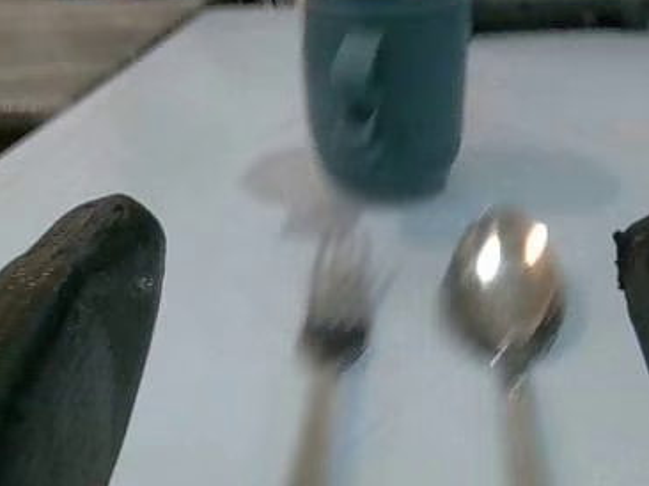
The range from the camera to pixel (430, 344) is 238 millimetres.
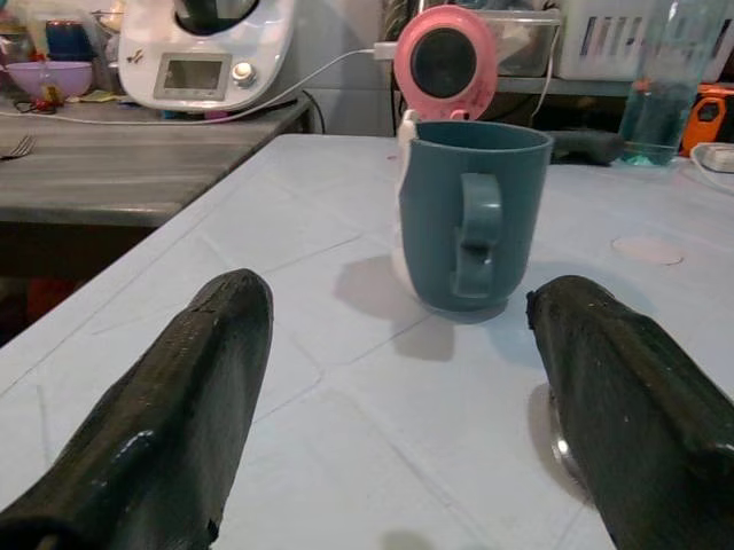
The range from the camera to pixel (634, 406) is 65 millimetres.
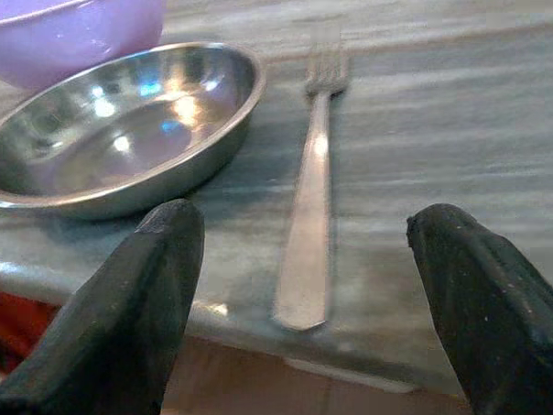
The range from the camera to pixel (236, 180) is 161 millimetres.
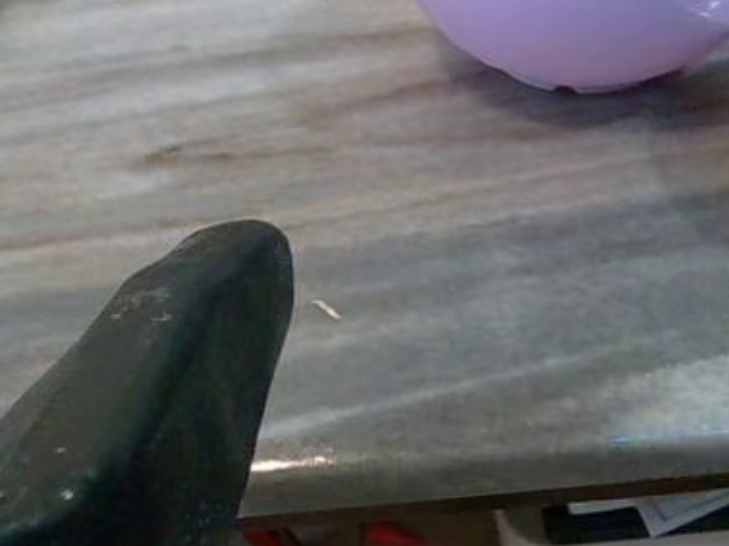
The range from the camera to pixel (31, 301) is 216 millimetres.
